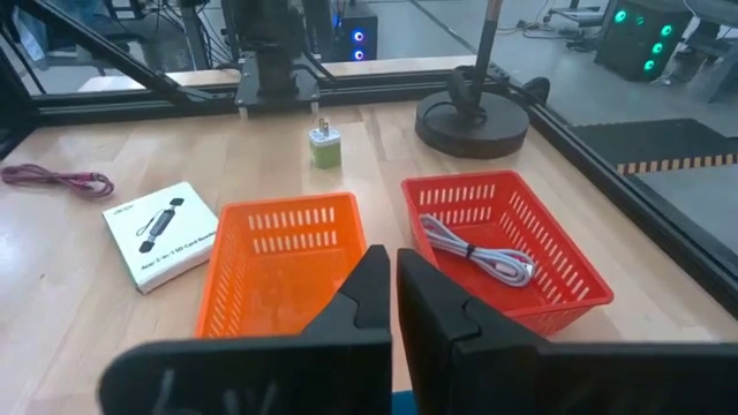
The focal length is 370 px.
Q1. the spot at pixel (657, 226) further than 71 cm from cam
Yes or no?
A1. no

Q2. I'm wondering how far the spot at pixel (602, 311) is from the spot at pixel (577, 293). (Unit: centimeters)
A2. Somewhere around 5.1 cm.

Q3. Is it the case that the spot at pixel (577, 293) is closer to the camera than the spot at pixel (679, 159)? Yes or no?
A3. yes

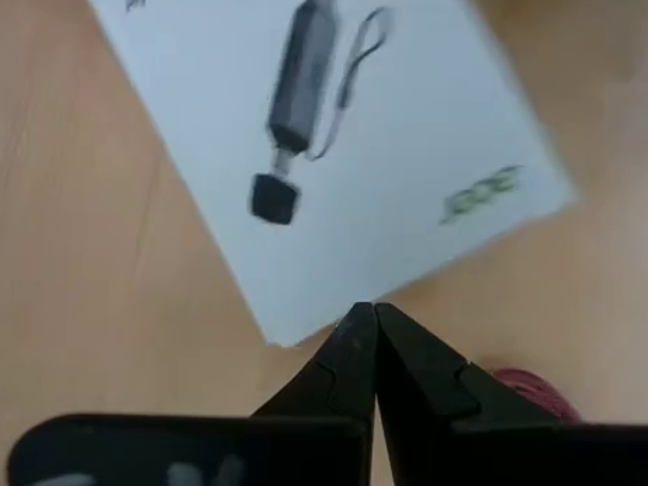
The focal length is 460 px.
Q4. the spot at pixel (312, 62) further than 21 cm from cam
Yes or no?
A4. no

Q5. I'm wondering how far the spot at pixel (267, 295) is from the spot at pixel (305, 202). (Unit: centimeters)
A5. Somewhere around 2.8 cm.

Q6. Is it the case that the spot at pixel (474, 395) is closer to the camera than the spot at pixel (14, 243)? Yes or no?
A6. yes

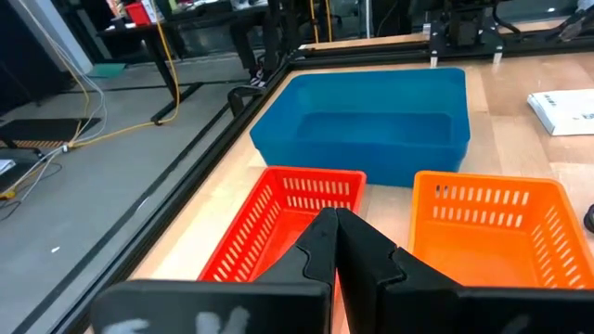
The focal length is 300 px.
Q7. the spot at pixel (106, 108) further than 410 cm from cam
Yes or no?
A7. no

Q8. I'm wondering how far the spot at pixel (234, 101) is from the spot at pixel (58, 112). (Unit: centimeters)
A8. Somewhere around 390.5 cm.

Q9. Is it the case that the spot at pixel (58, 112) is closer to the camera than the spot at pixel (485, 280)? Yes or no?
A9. no

